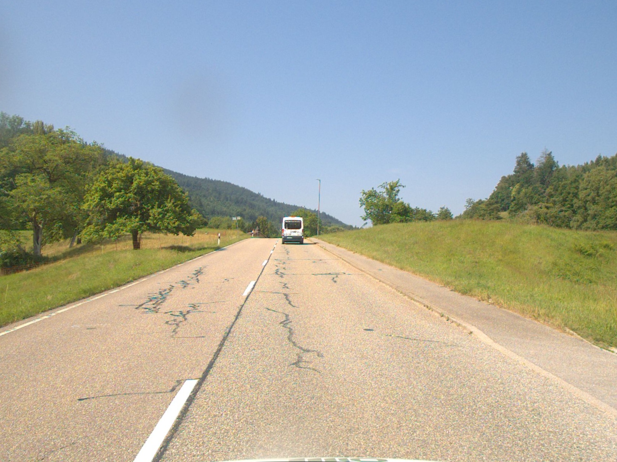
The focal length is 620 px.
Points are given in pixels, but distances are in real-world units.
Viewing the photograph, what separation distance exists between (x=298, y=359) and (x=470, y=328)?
3.49 m

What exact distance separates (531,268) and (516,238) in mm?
7198

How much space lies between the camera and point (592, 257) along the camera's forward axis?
30.0 meters

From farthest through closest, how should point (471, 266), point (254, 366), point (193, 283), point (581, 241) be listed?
point (581, 241), point (471, 266), point (193, 283), point (254, 366)

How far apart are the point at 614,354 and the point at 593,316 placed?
2.46 m

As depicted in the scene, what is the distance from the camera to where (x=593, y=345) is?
28.8ft

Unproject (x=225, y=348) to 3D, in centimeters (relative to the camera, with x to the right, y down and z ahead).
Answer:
(-109, 146, 816)

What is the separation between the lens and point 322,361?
7.54 metres

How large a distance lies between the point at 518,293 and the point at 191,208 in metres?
31.9

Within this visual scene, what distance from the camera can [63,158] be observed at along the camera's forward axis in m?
56.4

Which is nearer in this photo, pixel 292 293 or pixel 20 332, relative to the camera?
pixel 20 332

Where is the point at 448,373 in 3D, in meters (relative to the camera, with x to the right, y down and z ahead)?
(1.54, 1.49, 6.85)

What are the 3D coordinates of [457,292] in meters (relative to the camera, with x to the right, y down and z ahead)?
(3.70, 1.45, 15.50)

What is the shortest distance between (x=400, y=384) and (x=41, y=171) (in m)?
59.5

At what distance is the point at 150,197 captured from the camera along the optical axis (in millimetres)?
40801

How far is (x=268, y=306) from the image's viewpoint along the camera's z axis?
1258 cm

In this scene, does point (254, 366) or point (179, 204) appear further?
point (179, 204)

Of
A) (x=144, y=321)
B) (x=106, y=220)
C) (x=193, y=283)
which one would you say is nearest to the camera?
(x=144, y=321)

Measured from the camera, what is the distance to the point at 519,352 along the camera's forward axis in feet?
26.5

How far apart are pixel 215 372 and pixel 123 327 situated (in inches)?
165

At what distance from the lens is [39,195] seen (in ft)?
171

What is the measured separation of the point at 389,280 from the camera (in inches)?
724

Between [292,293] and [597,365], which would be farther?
[292,293]
